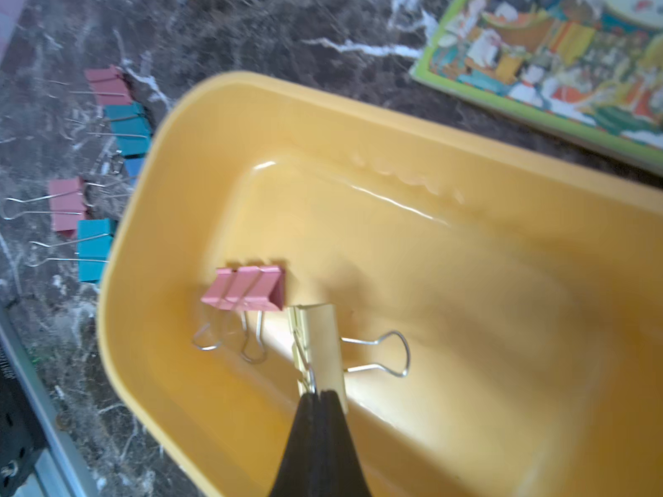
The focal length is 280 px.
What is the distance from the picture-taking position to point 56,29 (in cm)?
30.4

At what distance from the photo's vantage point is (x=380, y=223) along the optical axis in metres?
0.17

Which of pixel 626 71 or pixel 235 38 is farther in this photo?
pixel 235 38

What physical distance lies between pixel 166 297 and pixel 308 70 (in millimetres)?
172

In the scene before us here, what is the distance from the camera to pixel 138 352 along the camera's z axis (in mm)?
152

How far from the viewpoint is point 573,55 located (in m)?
0.14

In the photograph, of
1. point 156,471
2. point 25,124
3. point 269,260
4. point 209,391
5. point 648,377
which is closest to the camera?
point 648,377

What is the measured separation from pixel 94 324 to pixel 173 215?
0.558 ft

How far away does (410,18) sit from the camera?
6.99 inches

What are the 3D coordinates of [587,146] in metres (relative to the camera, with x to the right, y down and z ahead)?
(0.122, -0.046, 0.143)

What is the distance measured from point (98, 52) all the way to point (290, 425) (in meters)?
0.38

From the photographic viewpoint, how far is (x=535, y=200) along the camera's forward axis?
106 mm

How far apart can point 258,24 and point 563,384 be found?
0.28 metres

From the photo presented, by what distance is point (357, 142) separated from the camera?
132 mm

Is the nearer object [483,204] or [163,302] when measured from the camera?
[483,204]

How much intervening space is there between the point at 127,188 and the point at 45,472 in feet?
0.85

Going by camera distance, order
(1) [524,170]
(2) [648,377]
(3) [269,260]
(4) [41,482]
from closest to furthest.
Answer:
(1) [524,170] → (2) [648,377] → (3) [269,260] → (4) [41,482]

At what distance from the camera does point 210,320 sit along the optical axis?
191 millimetres

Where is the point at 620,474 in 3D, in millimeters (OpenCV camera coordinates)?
(113, 82, 117)

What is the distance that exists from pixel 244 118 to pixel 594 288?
19.0 cm

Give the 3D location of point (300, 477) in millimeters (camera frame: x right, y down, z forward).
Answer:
(-7, 47, 61)

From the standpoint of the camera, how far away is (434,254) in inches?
6.21
